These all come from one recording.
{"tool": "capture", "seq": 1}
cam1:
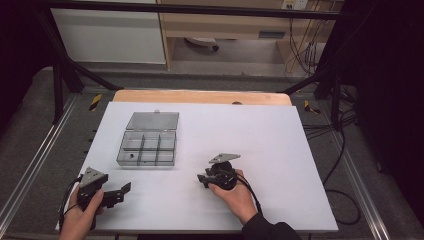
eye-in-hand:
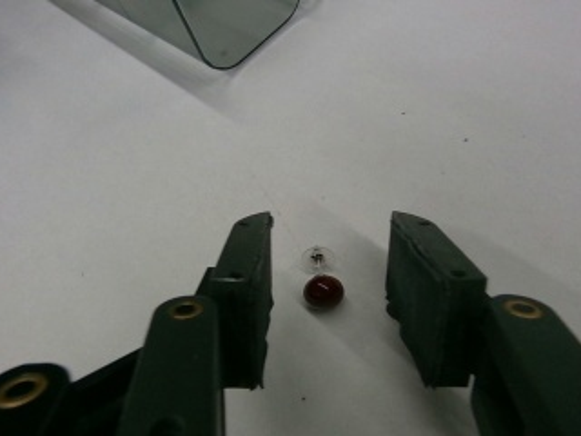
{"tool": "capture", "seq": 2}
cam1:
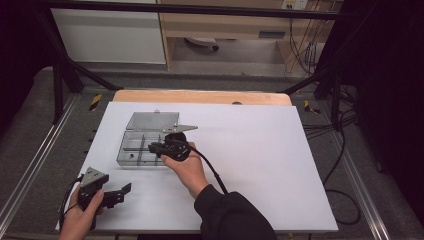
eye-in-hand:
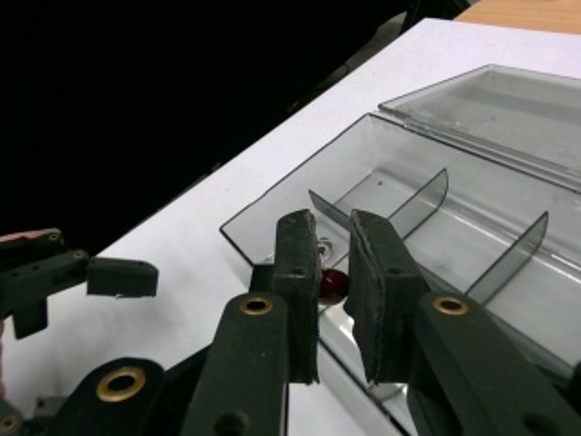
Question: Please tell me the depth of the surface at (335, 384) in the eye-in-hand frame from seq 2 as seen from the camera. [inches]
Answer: 7.5 in.

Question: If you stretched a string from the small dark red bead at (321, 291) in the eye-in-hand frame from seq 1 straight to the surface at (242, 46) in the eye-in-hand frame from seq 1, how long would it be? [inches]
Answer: 4.6 in.

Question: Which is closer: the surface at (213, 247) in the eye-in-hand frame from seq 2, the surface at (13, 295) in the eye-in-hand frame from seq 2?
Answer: The surface at (13, 295) in the eye-in-hand frame from seq 2.

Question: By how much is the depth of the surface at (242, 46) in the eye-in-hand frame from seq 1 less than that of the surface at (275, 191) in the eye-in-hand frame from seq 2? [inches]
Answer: 2.6 in.

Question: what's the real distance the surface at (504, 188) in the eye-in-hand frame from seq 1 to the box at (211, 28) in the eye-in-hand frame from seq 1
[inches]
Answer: 4.8 in.

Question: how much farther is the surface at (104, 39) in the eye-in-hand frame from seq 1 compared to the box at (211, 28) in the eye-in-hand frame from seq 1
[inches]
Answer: 2.3 in.

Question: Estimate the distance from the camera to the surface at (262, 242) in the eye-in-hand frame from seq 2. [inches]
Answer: 9.9 in.

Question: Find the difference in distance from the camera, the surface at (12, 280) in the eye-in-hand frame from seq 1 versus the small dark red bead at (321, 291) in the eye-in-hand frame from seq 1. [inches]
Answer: 1.5 in.

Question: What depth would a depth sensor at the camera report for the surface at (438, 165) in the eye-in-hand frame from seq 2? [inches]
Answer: 9.0 in.

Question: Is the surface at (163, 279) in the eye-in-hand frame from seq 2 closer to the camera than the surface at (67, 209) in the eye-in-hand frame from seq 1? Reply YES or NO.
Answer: NO.

